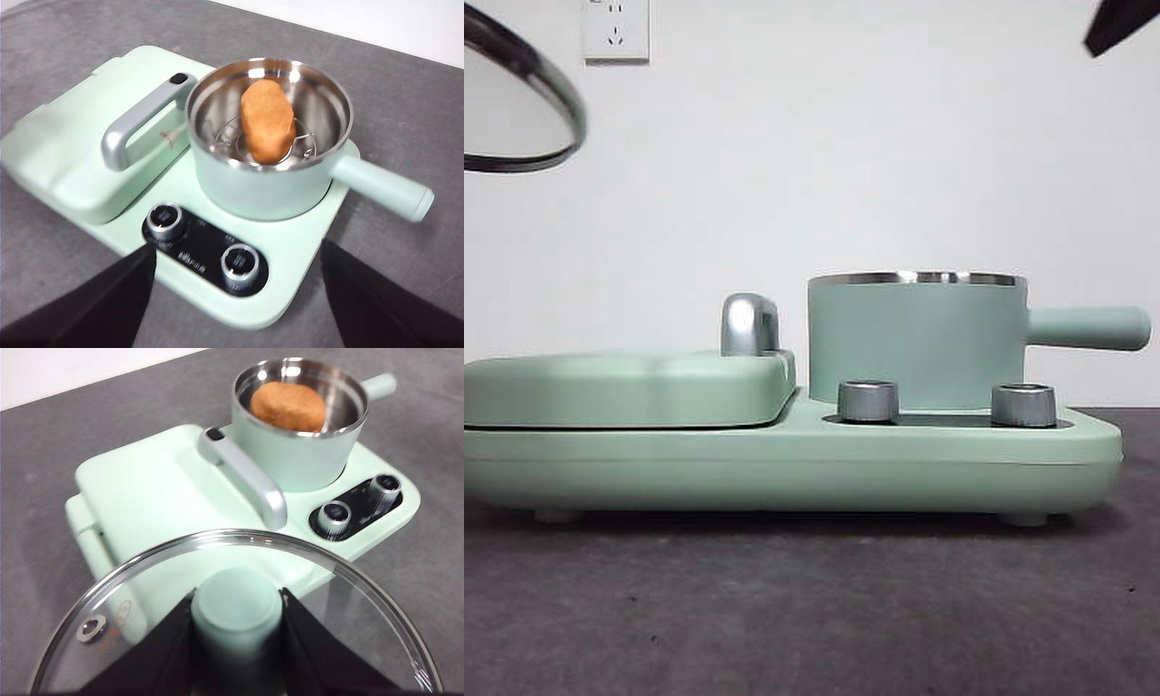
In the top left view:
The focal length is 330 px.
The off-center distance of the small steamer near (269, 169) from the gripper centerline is 2.5 cm right.
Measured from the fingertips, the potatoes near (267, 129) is 19.5 cm away.
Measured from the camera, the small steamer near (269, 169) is 26.4 cm away.
